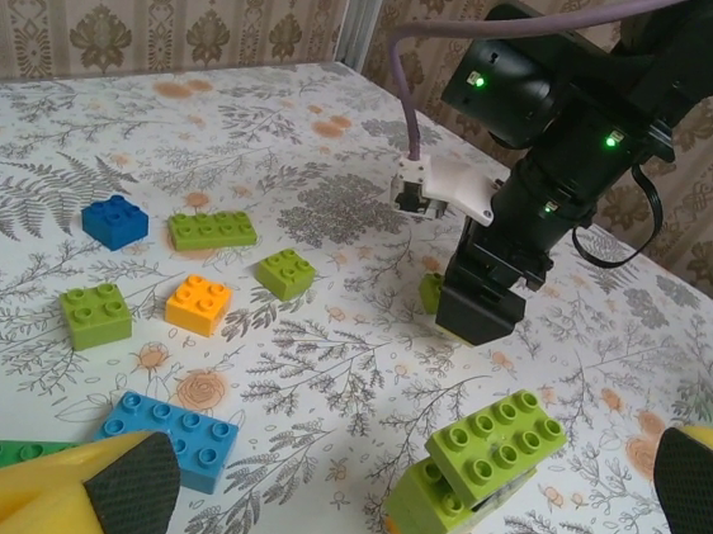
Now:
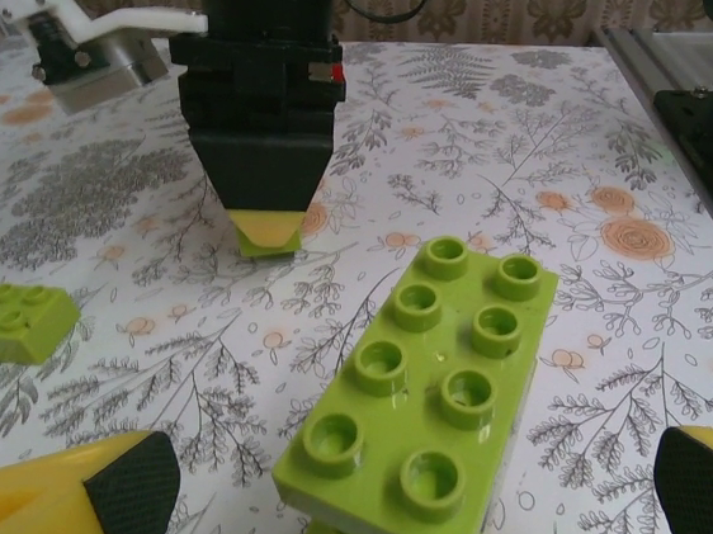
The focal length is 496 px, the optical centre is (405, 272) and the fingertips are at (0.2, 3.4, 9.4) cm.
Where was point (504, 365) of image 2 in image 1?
[524, 456]
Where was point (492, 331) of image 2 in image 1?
[527, 441]
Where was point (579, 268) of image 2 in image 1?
[598, 452]
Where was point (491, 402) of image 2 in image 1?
[514, 462]
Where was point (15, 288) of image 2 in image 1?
[295, 255]
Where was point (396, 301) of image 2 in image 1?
[500, 406]
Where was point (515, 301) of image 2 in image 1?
[543, 437]
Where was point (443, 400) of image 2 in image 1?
[498, 450]
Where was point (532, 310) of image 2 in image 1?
[548, 445]
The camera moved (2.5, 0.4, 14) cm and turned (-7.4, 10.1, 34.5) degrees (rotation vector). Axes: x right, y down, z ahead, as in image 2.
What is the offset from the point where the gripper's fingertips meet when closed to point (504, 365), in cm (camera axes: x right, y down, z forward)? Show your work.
Same point in image 1: (524, 456)
Lens distortion: small
Without the rotation = (524, 456) rotated by (7.4, -10.1, -34.5) degrees = (496, 317)
Disparity in y = 317 - 365 = -48 px
Pixels from centre = 317 - 272 = 45 px
Depth = (focal length * move down - pixels from centre * move ahead) / disparity = (496 * 0.4 - 45 * 14) / (-48) = (198.4 - 630) / (-48) = -431.6 / (-48) = 9.0 cm
Right of the camera = (x - centre x) * depth / focal length = (504 - 405) * 9.0 / 496 = 1.8 cm
Down from the camera = (y - centre y) * depth / focal length = (365 - 272) * 9.0 / 496 = 1.7 cm
From the fingertips = (right, down, depth) - fingertips = (1.8, 1.7, 9.0) - (0.2, 3.4, 9.4) = (1.6, -1.7, -0.4) cm
Is that point where the fingertips would close? maybe
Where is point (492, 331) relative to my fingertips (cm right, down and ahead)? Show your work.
Same point in image 1: (527, 441)
Lens distortion: small
Without the rotation = (527, 441) rotated by (7.4, -10.1, -34.5) degrees = (491, 304)
Disparity in y = 304 - 331 = -27 px
Pixels from centre = 304 - 272 = 32 px
Depth = (focal length * move down - pixels from centre * move ahead) / disparity = (496 * 0.4 - 32 * 14) / (-27) = (198.4 - 448) / (-27) = -249.6 / (-27) = 9.2 cm
Right of the camera = (x - centre x) * depth / focal length = (492 - 405) * 9.2 / 496 = 1.6 cm
Down from the camera = (y - centre y) * depth / focal length = (331 - 272) * 9.2 / 496 = 1.1 cm
From the fingertips = (right, down, depth) - fingertips = (1.6, 1.1, 9.2) - (0.2, 3.4, 9.4) = (1.4, -2.3, -0.2) cm
Is that point where the fingertips would close? no
